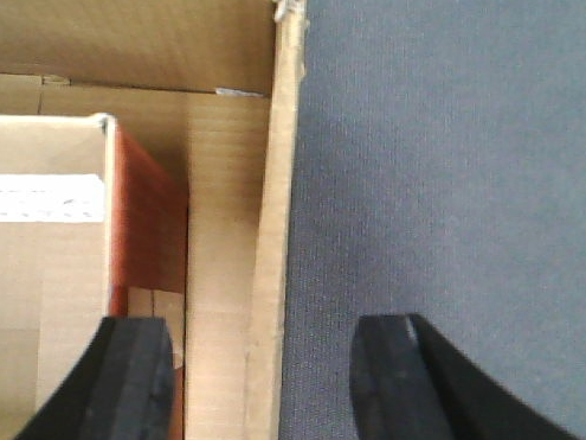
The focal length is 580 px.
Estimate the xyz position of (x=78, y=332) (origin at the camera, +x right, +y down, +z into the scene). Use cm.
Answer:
(-10.4, 5.4, 28.2)

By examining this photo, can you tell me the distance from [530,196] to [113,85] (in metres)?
0.241

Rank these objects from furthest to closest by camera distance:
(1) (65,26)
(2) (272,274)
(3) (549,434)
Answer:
(1) (65,26) → (2) (272,274) → (3) (549,434)

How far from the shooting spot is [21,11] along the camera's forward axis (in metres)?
0.232

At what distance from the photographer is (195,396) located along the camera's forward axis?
30.1 centimetres

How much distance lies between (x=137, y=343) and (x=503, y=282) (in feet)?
0.883

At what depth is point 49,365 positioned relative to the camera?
0.927 feet

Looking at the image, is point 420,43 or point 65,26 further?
point 420,43

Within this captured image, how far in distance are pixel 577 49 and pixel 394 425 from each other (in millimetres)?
335

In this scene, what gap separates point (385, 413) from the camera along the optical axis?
8.5 cm

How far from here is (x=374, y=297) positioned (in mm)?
325

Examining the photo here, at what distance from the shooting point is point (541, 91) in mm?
345

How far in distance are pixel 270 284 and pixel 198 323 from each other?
0.201 metres

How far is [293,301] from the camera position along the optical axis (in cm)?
32.0

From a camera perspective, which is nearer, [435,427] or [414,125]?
[435,427]

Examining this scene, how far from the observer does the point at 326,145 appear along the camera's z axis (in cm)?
33.6

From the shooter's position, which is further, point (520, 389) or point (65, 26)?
point (520, 389)

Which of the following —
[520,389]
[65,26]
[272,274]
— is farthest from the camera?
[520,389]

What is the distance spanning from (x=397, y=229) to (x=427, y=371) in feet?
0.802

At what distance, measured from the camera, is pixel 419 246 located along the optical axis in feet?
1.085

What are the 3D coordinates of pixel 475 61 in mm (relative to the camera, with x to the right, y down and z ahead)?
(107, -94, 350)

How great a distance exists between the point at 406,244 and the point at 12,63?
234 millimetres

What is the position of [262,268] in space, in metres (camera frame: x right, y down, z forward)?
(-0.006, 0.009, 0.113)
